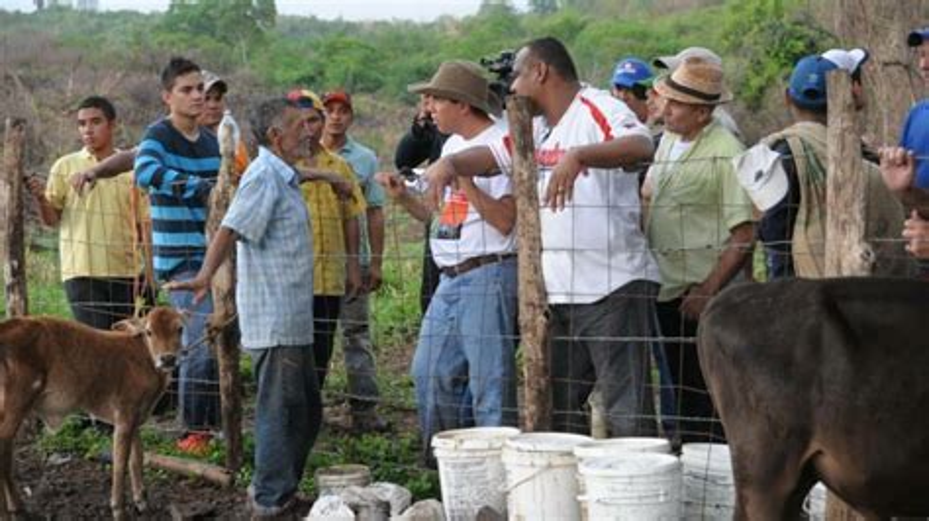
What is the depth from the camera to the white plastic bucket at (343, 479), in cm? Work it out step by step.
Edge pixels: (315, 483), (371, 472)
Real span across the line of sight ≈ 30.0 cm
Span in pixels = √((371 - 315)² + (483 - 472)²) = 57 px
Focal length ≈ 1560 px
Distance = focal length · real span / span in pixels = 1560 · 30.0 / 57 = 821.1 cm
